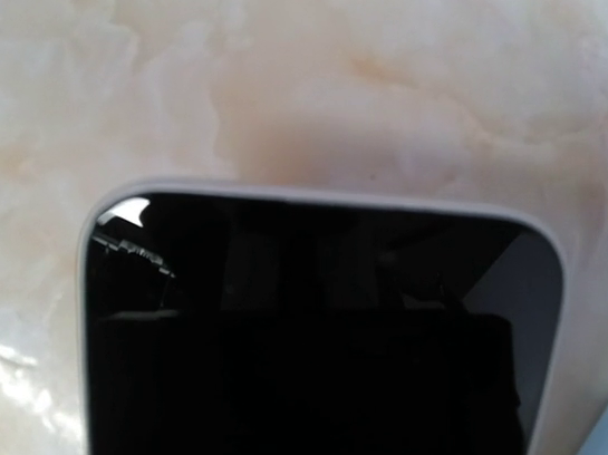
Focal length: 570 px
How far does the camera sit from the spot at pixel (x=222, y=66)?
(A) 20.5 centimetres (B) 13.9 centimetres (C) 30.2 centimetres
B

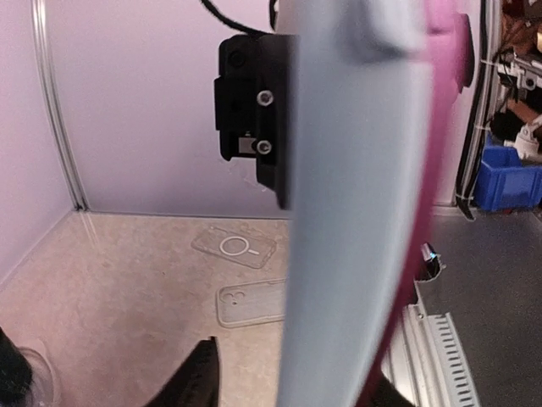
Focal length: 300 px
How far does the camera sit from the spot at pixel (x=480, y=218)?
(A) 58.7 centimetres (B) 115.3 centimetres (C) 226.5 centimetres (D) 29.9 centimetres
A

